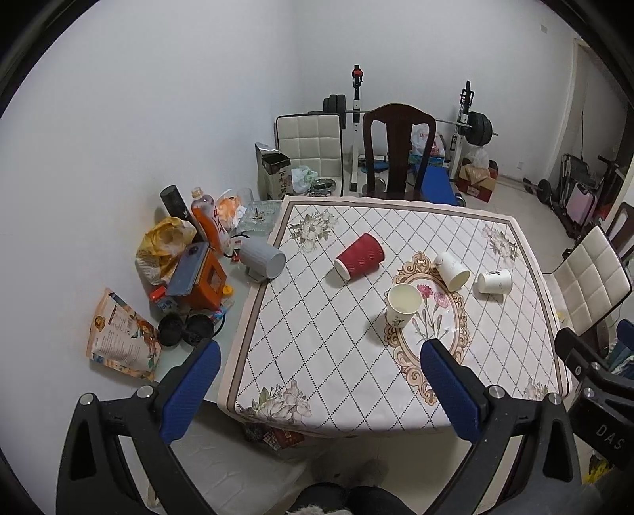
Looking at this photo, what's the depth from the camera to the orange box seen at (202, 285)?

approx. 52.4 centimeters

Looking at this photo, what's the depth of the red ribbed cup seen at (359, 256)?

approx. 58.6 centimeters

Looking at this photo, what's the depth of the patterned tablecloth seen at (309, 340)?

approx. 53.3 centimeters

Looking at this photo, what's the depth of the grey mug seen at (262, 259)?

approx. 59.5 centimeters

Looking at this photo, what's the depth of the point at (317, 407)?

approx. 43.5 centimeters

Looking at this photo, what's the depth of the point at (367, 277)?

approx. 62.6 centimeters

